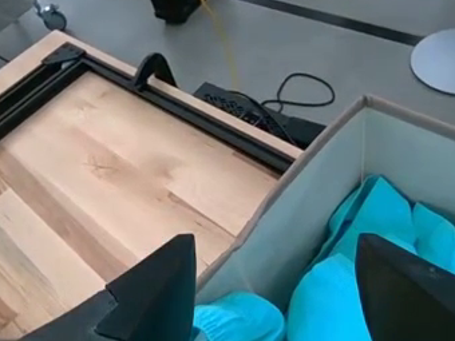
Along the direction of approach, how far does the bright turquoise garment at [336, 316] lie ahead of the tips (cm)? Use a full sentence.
Looking down the gripper's axis, the fingertips are behind the bright turquoise garment at [336, 316] by 13.0 centimeters.
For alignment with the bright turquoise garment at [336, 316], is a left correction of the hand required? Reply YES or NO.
NO.
